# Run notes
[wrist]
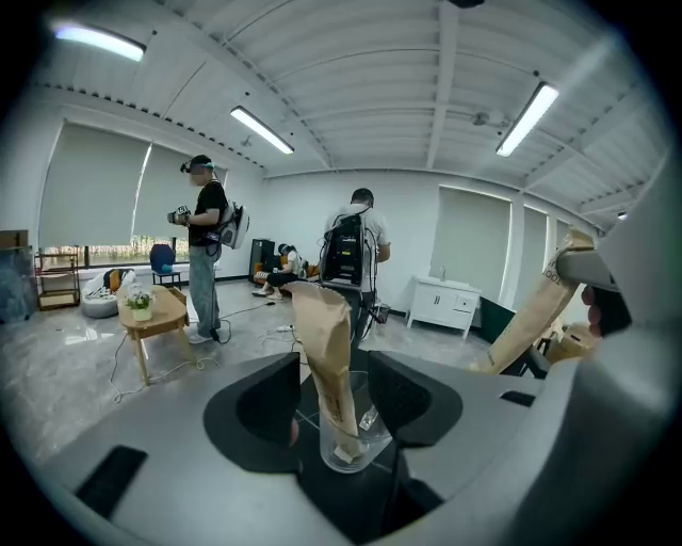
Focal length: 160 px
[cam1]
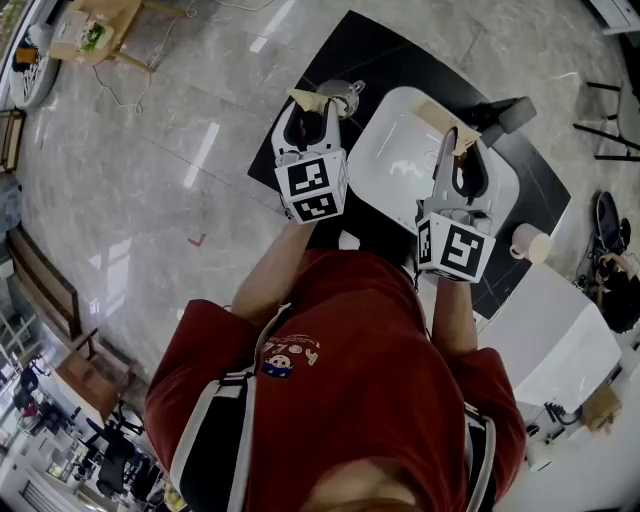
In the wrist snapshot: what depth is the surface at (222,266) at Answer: The surface at (222,266) sits about 318 cm away.
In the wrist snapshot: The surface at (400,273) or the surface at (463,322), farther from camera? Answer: Farther: the surface at (400,273)
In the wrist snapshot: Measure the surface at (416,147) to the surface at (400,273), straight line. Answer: The distance is about 217 cm.
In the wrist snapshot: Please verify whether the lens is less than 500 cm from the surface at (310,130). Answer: Yep
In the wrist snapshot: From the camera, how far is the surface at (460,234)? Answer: Maybe 241 cm.
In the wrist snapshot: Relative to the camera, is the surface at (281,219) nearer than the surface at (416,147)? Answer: Nope
